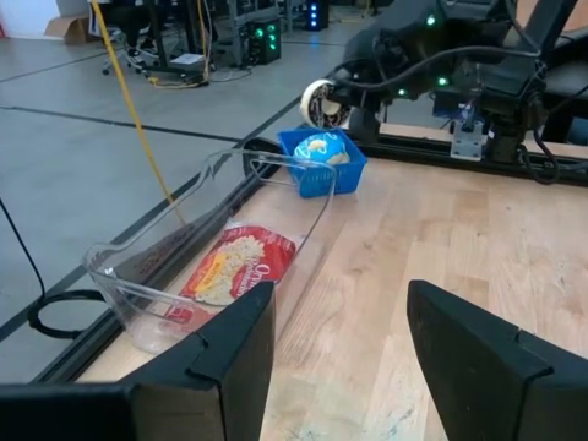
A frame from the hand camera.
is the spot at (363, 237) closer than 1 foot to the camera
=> No
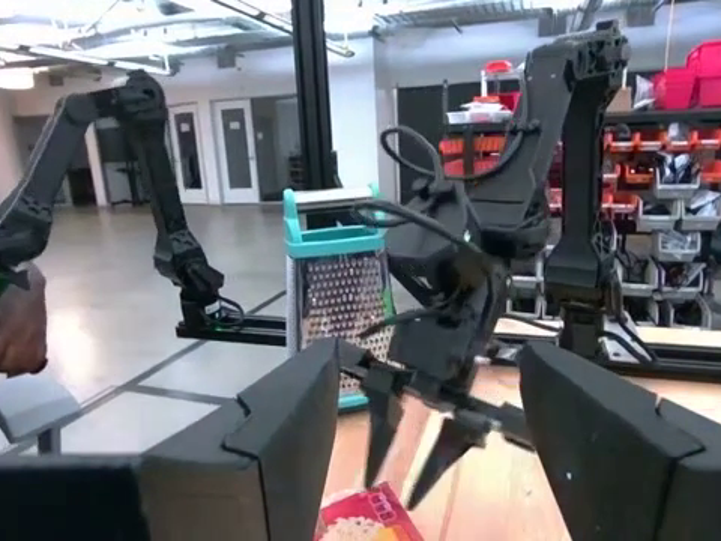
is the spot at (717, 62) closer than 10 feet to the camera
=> Yes
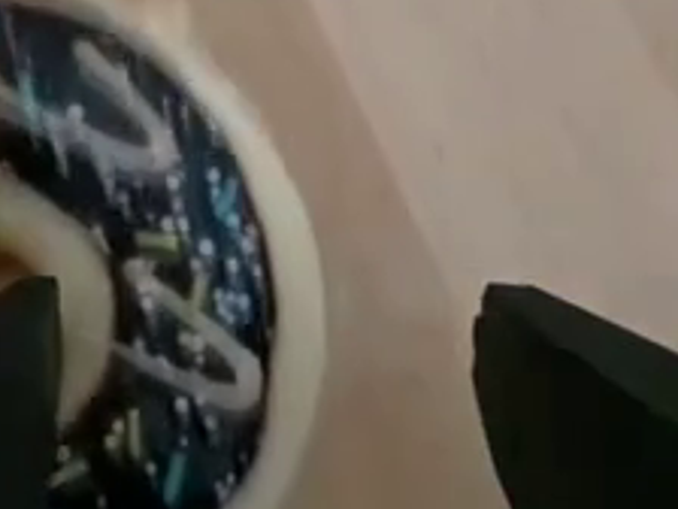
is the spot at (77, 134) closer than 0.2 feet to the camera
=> No
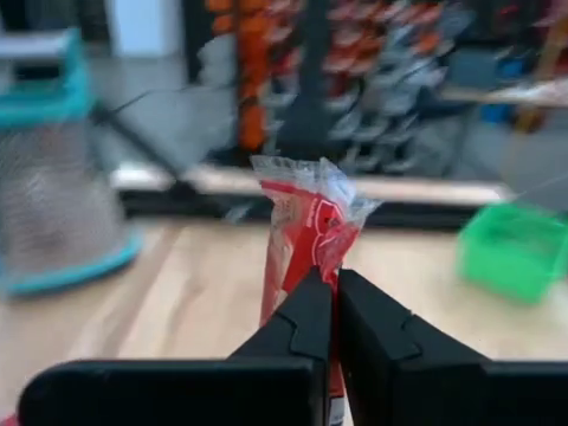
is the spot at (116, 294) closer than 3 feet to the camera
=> Yes
